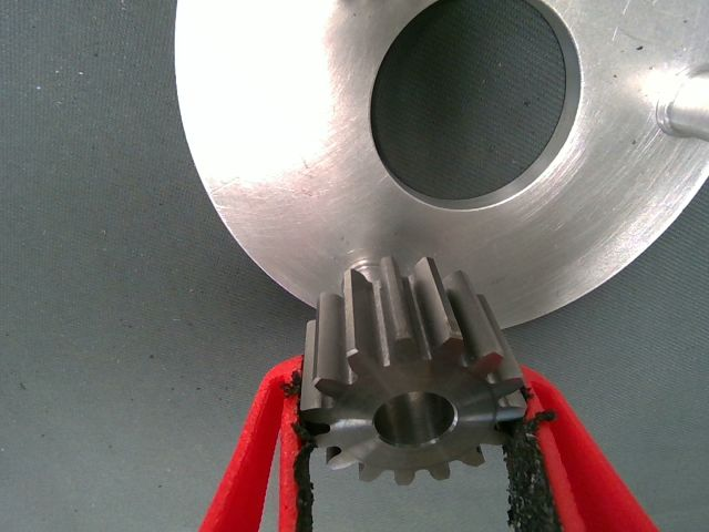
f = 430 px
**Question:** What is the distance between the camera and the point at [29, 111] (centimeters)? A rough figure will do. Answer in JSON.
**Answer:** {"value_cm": 10}

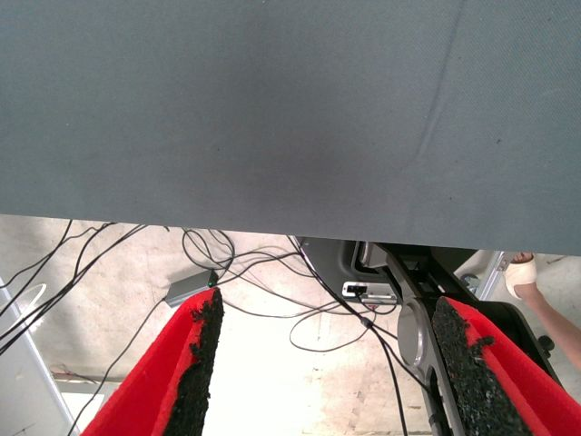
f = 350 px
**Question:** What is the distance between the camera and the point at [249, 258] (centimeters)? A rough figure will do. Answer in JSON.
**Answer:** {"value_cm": 149}

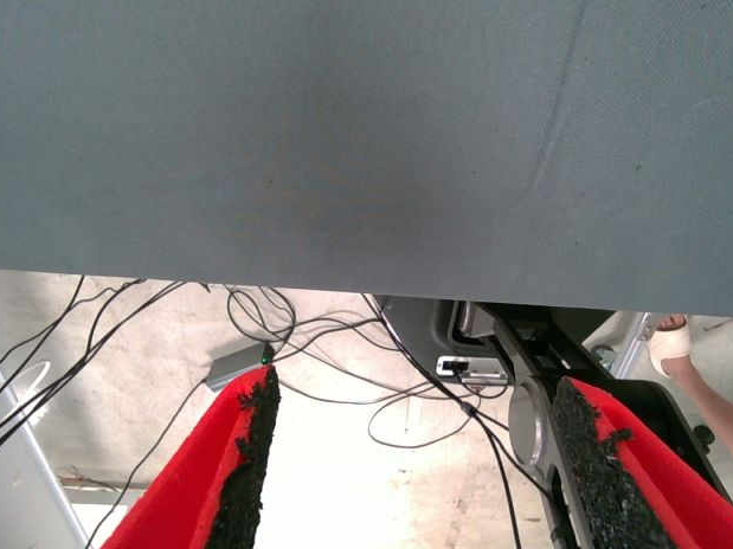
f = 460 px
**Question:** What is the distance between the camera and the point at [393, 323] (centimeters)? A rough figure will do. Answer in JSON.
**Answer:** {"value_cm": 102}

